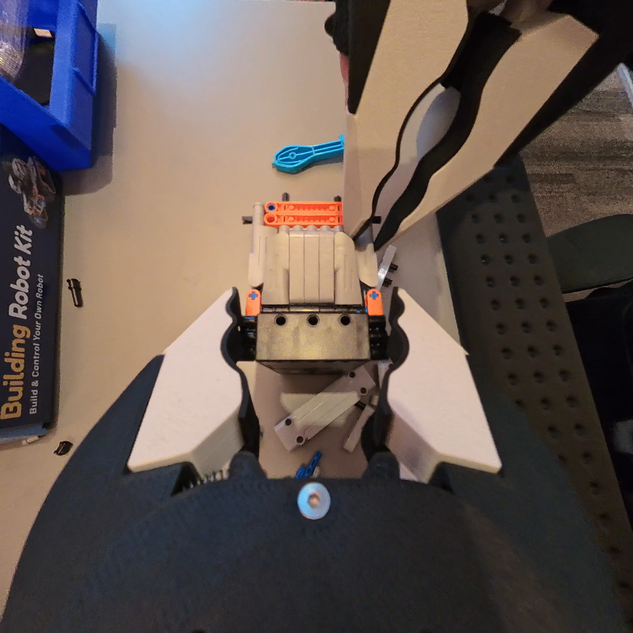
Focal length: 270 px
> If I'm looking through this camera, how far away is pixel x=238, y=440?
Estimated at 0.072 m.
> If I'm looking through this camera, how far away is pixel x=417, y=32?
Estimated at 0.080 m.
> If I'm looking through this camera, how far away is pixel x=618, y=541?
Estimated at 0.198 m.
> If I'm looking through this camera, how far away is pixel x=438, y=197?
Estimated at 0.120 m.
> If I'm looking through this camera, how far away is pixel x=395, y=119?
Estimated at 0.098 m.
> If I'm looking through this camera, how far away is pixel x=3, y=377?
Estimated at 0.172 m.
